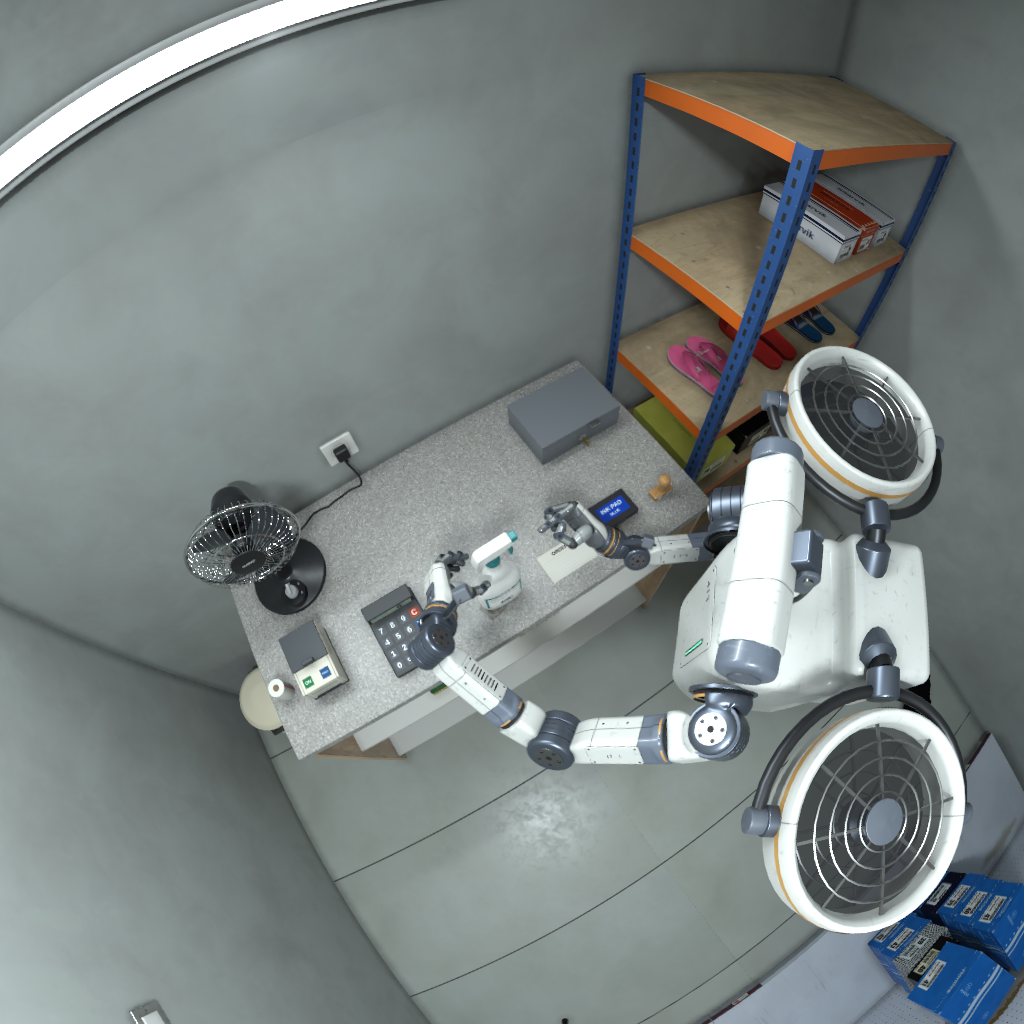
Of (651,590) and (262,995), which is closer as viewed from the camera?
(262,995)

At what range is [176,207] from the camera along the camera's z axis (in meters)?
0.57

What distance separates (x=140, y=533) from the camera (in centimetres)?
100.8

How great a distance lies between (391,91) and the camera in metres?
0.61

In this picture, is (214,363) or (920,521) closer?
(214,363)

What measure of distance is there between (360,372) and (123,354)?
0.53 metres

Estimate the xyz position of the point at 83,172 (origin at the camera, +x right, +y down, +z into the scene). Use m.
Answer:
(-0.616, -0.488, 0.426)

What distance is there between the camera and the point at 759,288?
88.1cm

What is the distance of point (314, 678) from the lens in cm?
103.1

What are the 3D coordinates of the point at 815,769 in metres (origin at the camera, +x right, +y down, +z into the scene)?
(0.336, 0.285, 0.444)

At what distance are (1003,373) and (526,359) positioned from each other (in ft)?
5.15

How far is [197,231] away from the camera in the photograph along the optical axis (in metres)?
0.62

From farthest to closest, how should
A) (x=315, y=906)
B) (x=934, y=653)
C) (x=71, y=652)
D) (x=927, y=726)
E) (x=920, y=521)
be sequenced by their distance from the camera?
(x=934, y=653) > (x=920, y=521) > (x=315, y=906) > (x=71, y=652) > (x=927, y=726)

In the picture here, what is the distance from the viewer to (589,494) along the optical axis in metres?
1.28

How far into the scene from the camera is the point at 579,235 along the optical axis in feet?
3.61

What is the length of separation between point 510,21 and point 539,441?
0.95m

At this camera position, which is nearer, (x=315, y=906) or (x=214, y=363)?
(x=214, y=363)

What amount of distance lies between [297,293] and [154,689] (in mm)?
1395

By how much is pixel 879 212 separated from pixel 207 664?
2.76m

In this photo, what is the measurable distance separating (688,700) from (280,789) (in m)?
1.74

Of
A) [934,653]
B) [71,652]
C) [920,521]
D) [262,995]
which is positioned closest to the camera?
[262,995]

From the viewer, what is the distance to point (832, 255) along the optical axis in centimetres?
106.2

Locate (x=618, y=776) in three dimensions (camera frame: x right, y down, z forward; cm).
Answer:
(41.6, 103.3, 177.6)
